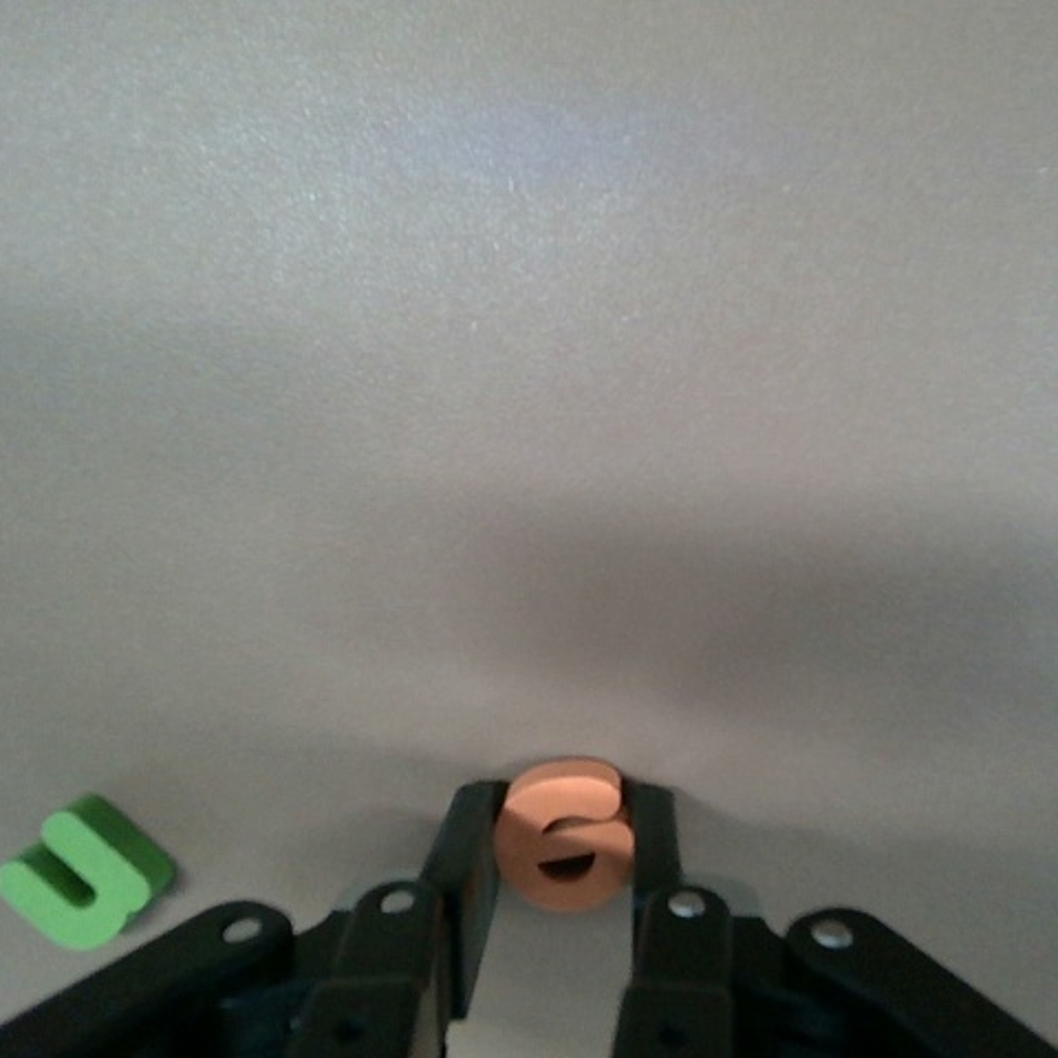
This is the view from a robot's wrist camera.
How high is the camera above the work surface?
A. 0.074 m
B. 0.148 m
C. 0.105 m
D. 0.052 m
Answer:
B. 0.148 m
